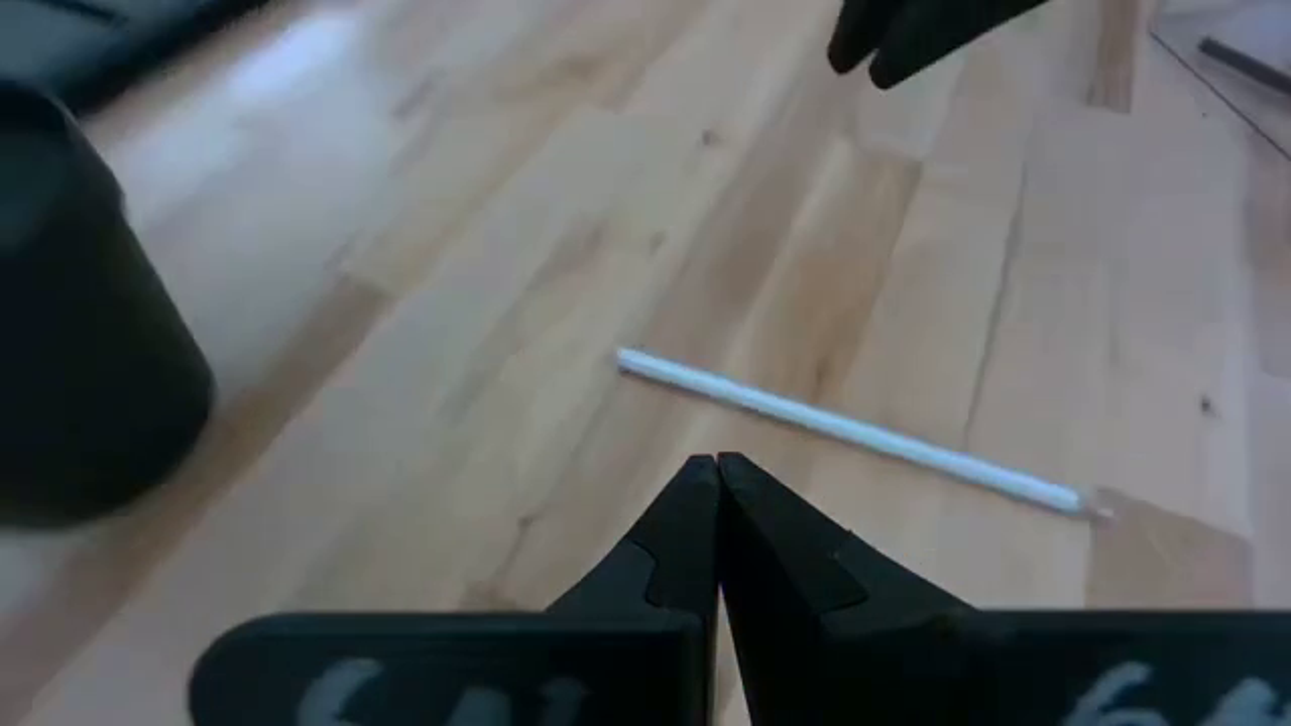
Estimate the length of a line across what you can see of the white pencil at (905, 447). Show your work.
True size ~ 17.5 cm
Endpoints: (617, 356), (1109, 513)
Size in the image = sqrt((1109 - 617)**2 + (513 - 356)**2) = 516 px
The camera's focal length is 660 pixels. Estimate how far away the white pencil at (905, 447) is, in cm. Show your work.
Depth = focal length * true size / size in the image = 660 * 17.5 / 516 = 22.4 cm
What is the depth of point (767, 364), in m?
0.248
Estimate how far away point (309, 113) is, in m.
0.340
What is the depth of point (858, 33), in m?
0.208
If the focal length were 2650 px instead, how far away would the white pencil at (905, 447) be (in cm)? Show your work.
Depth = focal length * true size / size in the image = 2650 * 17.5 / 516 = 89.9 cm
